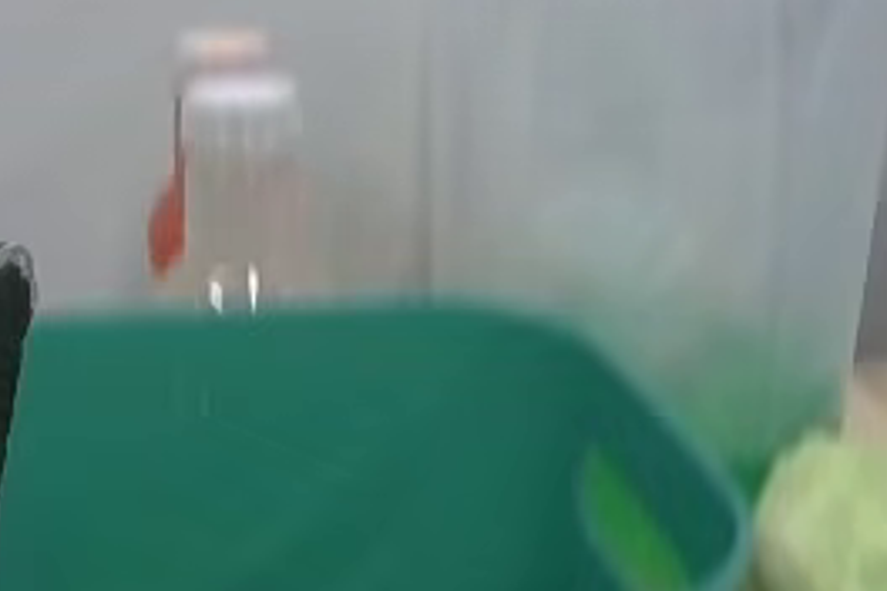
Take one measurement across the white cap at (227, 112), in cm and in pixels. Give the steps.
Physical size ≈ 4.0 cm
Opposite edges: (183, 112), (297, 112)
Size in pixels = 297 − 183 = 114 px
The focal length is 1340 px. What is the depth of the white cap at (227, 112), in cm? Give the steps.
Depth = focal length × physical size / size in pixels = 1340 × 4.0 / 114 = 47.0 cm
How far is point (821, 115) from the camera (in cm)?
47.1
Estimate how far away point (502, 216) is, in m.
0.482
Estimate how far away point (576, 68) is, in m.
0.455
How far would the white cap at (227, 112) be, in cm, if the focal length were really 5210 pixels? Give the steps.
Depth = focal length × physical size / size in pixels = 5210 × 4.0 / 114 = 182.8 cm
